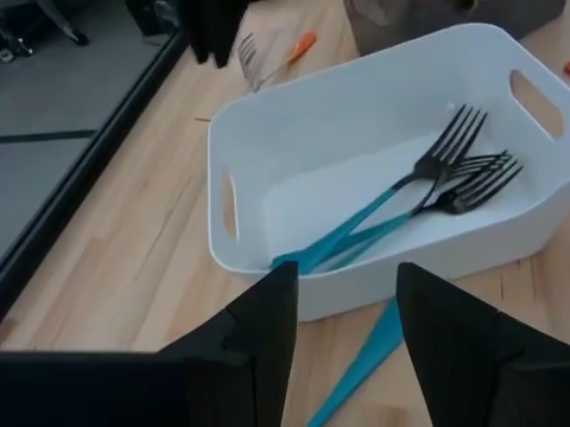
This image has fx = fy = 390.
Is the blue handle at (367, 351) further left than the gripper is? True or false?
false
